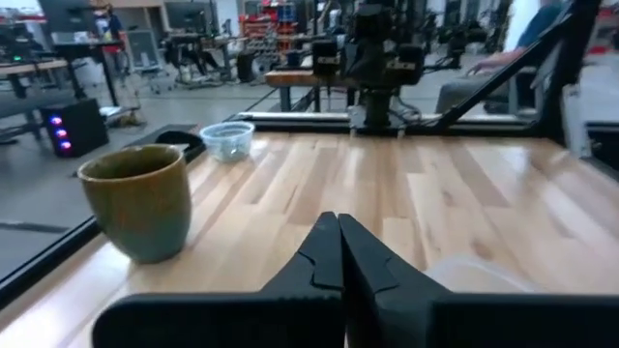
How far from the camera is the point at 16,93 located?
116.80 inches

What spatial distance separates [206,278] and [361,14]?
449mm

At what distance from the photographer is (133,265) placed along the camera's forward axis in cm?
35.0

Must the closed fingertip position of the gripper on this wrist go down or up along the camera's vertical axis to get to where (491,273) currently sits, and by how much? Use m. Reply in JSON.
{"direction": "down", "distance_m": 0.082}

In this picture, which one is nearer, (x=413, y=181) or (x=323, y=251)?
(x=323, y=251)

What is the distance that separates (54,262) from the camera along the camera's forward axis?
0.352 m

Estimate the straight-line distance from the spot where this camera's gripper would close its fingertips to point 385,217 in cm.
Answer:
32.6

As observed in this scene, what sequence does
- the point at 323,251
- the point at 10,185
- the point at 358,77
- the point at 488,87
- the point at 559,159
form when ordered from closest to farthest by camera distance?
the point at 323,251 < the point at 358,77 < the point at 559,159 < the point at 488,87 < the point at 10,185

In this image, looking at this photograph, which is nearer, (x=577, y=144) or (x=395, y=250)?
(x=395, y=250)

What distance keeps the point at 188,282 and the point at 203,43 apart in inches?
198.03

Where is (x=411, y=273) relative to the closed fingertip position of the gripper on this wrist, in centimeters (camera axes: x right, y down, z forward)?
(1.1, 0.1, -4.3)

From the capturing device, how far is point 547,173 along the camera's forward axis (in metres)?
0.517

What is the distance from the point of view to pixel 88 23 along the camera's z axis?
3.454m

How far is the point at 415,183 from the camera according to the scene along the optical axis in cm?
50.2

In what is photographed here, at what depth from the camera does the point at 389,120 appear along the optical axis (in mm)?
716

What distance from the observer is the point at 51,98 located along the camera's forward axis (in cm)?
308.4

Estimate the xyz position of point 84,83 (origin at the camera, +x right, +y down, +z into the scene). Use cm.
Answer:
(-288.3, -117.7, 393.0)

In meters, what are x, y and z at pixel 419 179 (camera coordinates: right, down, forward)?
(0.177, 0.005, 0.516)

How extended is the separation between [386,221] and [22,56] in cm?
396.4

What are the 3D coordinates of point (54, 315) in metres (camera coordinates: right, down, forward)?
(-0.241, 0.130, 0.290)

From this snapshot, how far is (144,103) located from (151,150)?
4.430 meters

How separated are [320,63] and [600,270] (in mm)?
477

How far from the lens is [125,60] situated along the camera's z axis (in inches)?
159.88

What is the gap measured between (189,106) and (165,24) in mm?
1564

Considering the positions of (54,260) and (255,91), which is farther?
(255,91)

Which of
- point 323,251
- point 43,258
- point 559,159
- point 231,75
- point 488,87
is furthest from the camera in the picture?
point 231,75

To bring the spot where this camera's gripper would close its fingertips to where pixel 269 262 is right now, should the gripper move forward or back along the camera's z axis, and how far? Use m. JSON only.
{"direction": "forward", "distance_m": 0.240}
